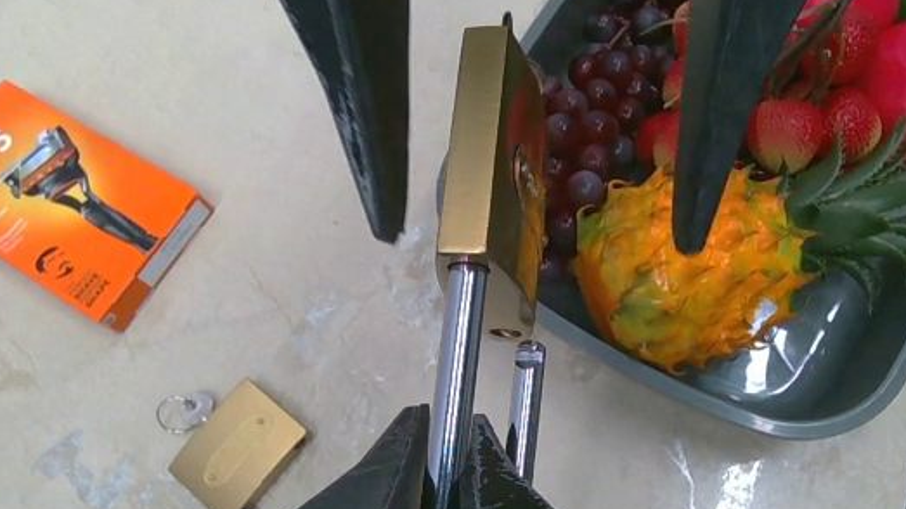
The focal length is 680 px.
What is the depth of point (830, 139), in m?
0.346
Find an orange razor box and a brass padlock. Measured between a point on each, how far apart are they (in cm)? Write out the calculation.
Orange razor box: at (58, 198), depth ≈ 42.2 cm
Brass padlock: at (492, 213), depth ≈ 11.2 cm
Gap across the image ≈ 27.6 cm
Depth gap = 42.2 - 11.2 = 31.0 cm
Total distance = √(gap across the image² + depth gap²) = √(27.6² + 31.0²) = 41.5 cm
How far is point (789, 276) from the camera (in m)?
0.309
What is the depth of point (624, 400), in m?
0.381
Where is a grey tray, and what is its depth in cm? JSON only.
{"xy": [835, 366], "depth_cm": 36.1}
